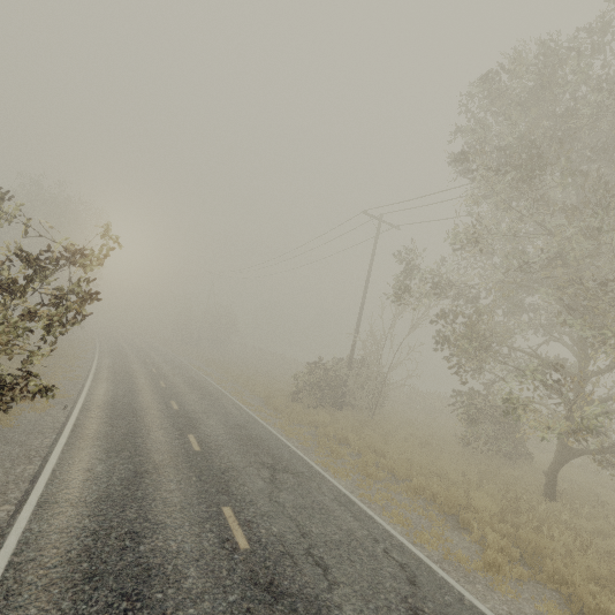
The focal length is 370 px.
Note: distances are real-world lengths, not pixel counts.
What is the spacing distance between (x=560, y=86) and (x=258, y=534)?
12.8m

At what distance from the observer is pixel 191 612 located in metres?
4.60

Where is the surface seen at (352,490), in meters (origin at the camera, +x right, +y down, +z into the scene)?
(1.31, 5.34, 10.38)

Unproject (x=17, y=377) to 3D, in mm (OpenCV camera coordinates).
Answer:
(-4746, 1168, 5781)

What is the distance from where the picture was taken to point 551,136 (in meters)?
10.5

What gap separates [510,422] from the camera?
1630 cm

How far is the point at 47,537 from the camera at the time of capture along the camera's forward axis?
568 cm

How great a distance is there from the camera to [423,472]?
12.7 meters

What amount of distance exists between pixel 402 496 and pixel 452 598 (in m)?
4.63

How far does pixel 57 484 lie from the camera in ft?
24.4

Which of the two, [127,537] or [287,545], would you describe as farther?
[287,545]

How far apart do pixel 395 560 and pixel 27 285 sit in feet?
26.5

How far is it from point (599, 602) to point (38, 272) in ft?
36.9

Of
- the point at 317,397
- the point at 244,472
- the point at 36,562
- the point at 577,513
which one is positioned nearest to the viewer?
the point at 36,562

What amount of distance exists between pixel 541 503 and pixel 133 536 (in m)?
11.2

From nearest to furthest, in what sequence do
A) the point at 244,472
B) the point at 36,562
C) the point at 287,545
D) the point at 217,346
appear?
the point at 36,562
the point at 287,545
the point at 244,472
the point at 217,346

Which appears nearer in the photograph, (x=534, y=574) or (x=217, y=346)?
(x=534, y=574)

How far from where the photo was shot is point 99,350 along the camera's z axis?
31.1 meters

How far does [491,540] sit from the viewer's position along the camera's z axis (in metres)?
8.17

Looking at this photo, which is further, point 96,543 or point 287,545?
point 287,545

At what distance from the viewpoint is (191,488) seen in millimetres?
8128

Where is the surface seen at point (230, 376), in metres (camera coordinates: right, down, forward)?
(-6.17, 5.64, 28.92)
